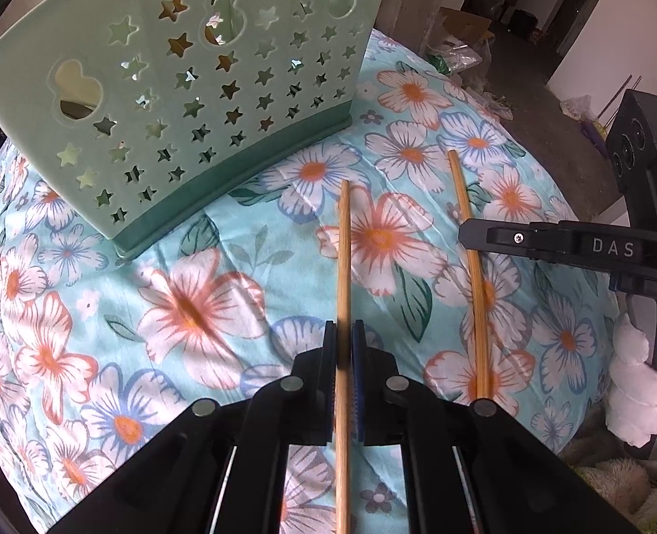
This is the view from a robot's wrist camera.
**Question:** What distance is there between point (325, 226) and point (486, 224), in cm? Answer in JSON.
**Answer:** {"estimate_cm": 9.3}

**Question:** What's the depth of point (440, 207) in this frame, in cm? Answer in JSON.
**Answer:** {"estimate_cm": 16.8}

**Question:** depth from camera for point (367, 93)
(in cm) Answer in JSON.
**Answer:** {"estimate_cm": 19.8}

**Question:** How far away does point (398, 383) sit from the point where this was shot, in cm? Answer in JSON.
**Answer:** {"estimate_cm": 7.8}

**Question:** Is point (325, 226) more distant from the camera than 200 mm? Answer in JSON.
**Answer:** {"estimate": false}

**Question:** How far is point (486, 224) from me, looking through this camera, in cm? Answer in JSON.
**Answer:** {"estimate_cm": 14.4}

